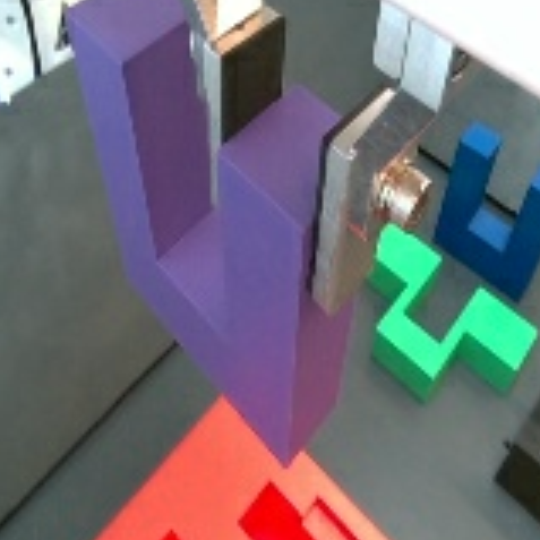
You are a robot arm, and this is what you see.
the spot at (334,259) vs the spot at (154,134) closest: the spot at (334,259)
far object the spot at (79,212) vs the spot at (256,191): the spot at (79,212)
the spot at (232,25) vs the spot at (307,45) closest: the spot at (232,25)
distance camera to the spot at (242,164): 14.2 cm
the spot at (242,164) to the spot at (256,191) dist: 0.7 cm
